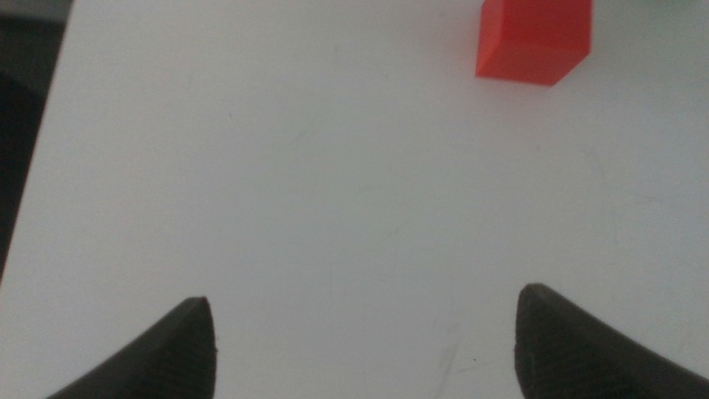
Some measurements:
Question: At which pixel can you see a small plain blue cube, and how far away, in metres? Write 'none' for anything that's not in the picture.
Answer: none

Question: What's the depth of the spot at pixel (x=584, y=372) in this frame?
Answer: 0.090 m.

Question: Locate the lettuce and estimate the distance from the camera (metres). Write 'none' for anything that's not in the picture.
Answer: none

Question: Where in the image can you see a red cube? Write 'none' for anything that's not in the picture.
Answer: (x=535, y=40)

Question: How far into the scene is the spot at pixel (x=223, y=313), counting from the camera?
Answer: 0.295 m.

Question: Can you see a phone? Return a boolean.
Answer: False

